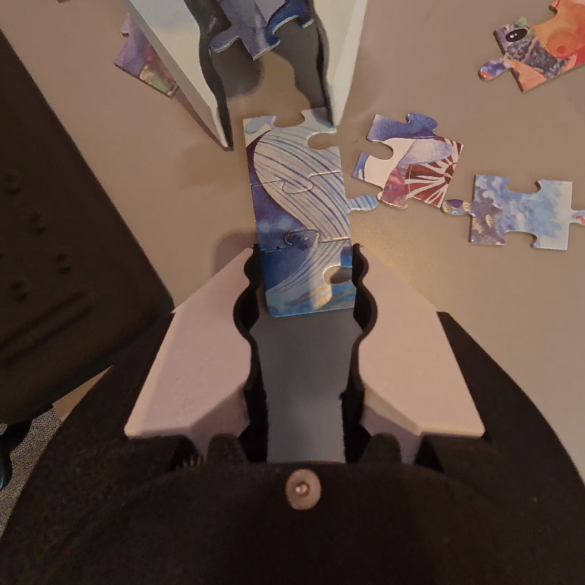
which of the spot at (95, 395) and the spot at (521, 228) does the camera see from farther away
the spot at (521, 228)
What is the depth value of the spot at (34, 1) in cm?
roughly 16 cm
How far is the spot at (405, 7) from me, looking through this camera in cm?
roughly 15 cm
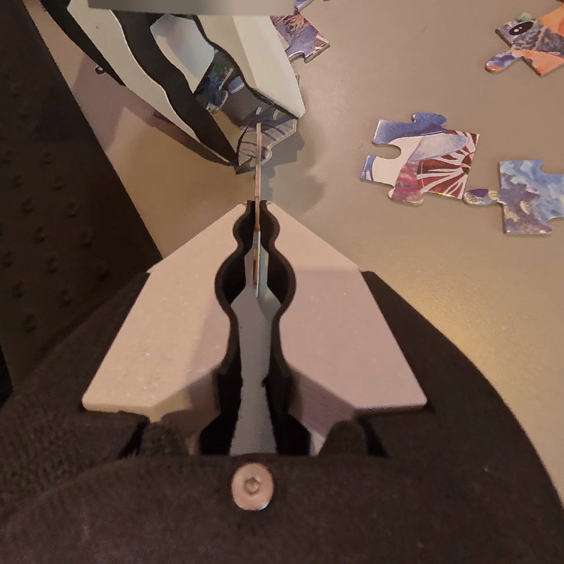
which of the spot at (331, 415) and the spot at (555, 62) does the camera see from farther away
the spot at (555, 62)
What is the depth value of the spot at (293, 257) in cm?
roughly 10 cm
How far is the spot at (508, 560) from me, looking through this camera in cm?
roughly 5 cm
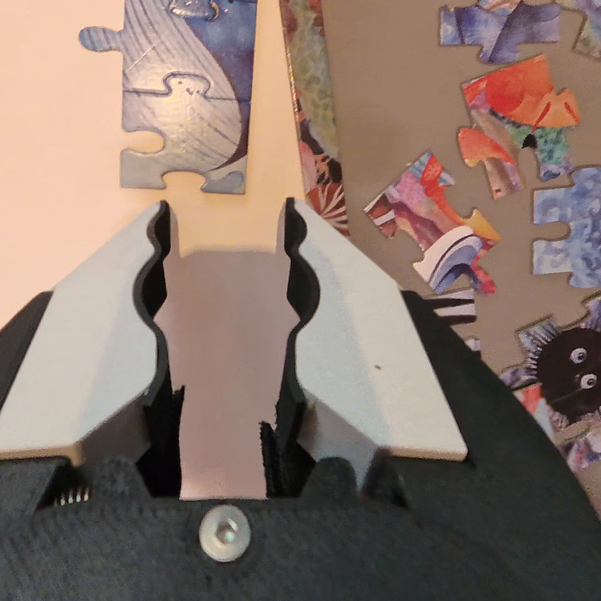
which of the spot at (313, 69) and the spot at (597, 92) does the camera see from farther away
the spot at (597, 92)
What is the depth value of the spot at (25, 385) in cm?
roughly 7 cm
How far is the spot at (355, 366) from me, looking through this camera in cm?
roughly 8 cm
